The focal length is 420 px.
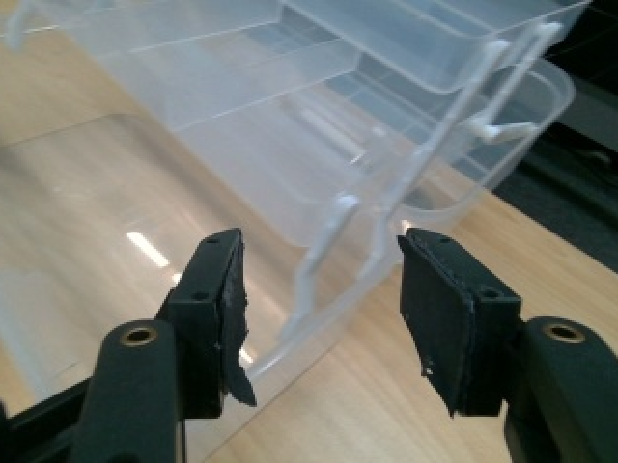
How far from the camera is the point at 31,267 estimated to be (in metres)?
0.28

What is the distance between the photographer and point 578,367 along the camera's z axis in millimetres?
61

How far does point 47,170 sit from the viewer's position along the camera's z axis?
0.34m

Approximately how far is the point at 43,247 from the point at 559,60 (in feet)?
5.94

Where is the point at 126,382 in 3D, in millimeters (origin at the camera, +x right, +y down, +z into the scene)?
(-25, 21, 56)

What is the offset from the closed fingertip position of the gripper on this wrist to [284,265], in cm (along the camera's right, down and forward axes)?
(-2.2, 1.9, 21.1)

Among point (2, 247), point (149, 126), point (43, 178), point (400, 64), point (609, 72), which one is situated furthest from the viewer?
point (609, 72)

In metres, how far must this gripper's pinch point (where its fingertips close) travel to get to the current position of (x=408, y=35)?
0.12

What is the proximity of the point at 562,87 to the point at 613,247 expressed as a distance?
144.7 cm

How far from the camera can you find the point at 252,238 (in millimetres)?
334

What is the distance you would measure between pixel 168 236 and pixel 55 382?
12.5 cm

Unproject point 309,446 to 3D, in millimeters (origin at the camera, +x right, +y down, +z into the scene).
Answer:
(0, 125, 243)

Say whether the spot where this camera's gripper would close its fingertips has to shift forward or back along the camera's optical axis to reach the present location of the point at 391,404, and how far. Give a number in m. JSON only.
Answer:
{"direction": "forward", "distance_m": 0.158}

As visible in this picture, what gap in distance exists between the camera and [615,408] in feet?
0.18

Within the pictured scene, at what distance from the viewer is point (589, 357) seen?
6.3 cm

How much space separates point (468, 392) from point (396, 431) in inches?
8.21

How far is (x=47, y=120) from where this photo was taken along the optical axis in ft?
1.24

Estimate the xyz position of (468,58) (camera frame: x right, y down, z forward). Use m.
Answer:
(0.066, -0.072, 0.177)

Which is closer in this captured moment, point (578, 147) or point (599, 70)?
point (599, 70)

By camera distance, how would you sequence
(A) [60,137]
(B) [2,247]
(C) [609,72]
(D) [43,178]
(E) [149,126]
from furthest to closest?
(C) [609,72] → (E) [149,126] → (A) [60,137] → (D) [43,178] → (B) [2,247]

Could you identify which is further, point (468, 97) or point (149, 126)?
point (149, 126)

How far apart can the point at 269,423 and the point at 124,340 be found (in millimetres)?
206

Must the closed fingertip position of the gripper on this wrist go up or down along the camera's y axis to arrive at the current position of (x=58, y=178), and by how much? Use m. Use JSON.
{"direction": "up", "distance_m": 0.050}

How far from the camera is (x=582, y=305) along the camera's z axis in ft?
1.20

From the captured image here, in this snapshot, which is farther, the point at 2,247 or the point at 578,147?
the point at 578,147

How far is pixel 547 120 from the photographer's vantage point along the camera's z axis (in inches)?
12.48

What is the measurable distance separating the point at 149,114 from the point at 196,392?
0.39 m
